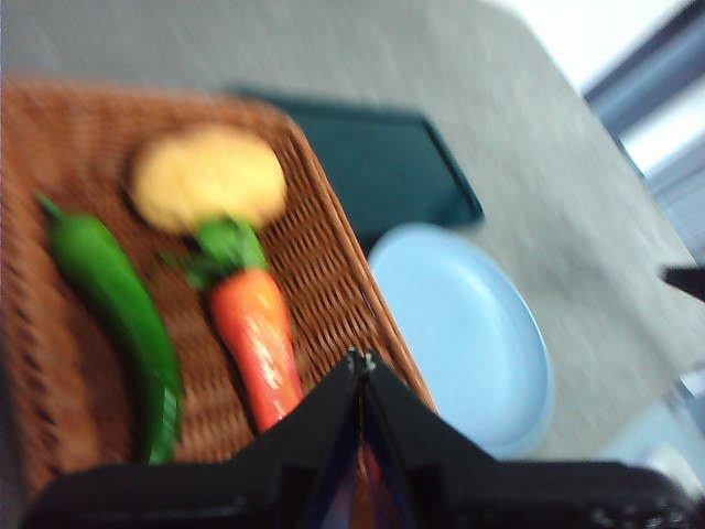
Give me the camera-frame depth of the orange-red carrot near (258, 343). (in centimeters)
Depth: 27.7 cm.

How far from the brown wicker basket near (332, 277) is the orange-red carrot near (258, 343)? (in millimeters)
74 mm

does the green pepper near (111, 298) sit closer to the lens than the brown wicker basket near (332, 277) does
Yes.

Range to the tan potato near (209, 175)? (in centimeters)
The depth is 28.9 cm.

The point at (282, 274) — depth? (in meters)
About 0.346 m from the camera.

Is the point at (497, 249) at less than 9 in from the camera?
No.

